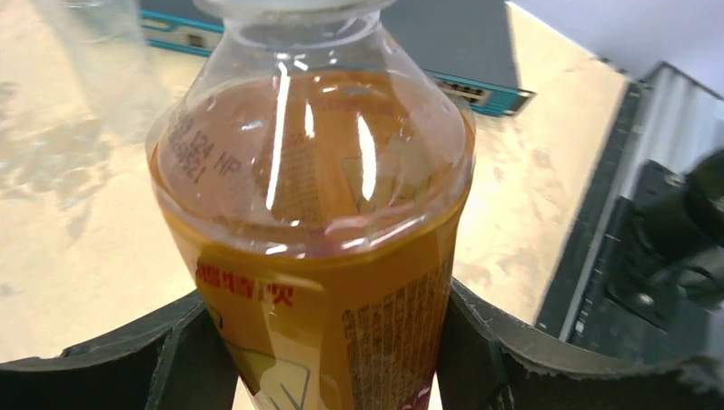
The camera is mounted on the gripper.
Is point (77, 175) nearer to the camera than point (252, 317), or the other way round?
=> Point (252, 317) is nearer.
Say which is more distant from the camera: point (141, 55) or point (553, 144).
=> Point (553, 144).
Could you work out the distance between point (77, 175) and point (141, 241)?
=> I get 8.3 cm.
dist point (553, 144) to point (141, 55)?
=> Approximately 43.1 cm.
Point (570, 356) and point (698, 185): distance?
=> Somewhere around 37.6 cm.
